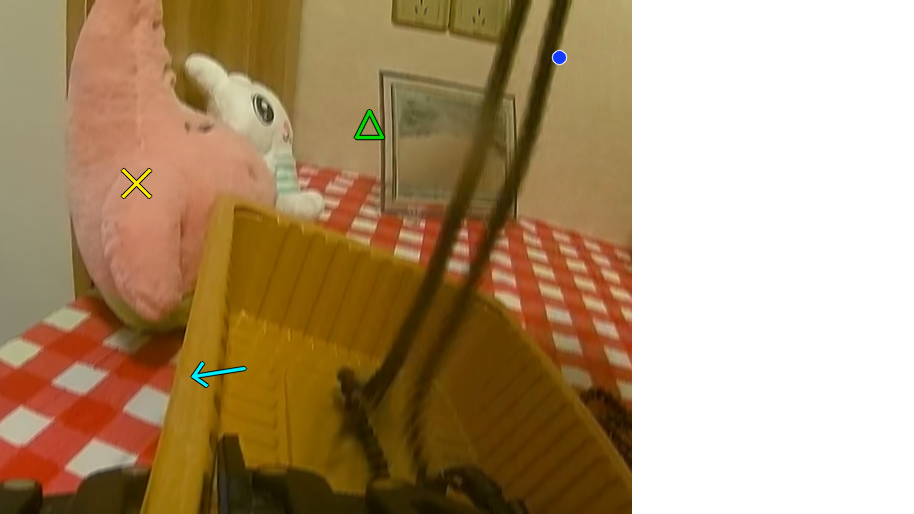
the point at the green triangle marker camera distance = 804 mm.
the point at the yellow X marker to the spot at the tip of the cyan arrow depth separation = 148 mm.
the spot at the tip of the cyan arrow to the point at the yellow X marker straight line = 178 mm.
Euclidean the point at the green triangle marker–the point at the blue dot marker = 317 mm.
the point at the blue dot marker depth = 686 mm.
